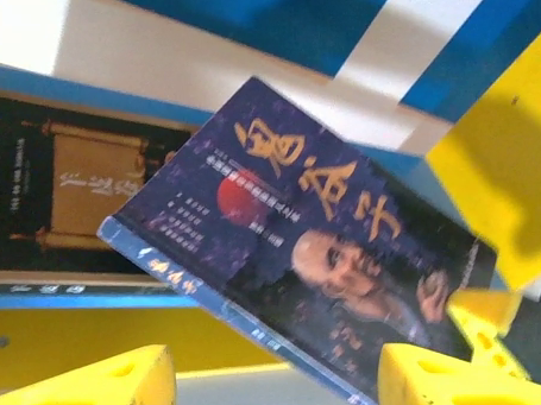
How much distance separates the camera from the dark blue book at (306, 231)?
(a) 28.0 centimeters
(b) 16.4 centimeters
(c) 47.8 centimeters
(a) 28.0 centimeters
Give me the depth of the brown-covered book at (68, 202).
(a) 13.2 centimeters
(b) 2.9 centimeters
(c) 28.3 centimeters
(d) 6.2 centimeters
(c) 28.3 centimeters
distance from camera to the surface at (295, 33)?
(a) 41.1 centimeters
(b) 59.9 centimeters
(b) 59.9 centimeters
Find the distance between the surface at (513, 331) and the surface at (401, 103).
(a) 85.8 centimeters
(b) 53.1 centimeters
(b) 53.1 centimeters
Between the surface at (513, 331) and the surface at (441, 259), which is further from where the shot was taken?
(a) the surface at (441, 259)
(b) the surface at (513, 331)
(a) the surface at (441, 259)
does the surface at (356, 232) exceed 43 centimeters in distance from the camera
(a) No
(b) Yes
(a) No
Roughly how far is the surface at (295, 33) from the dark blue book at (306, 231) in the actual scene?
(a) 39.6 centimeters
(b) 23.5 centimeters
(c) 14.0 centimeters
(a) 39.6 centimeters
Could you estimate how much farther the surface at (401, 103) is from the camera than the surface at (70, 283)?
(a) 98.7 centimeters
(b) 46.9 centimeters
(b) 46.9 centimeters
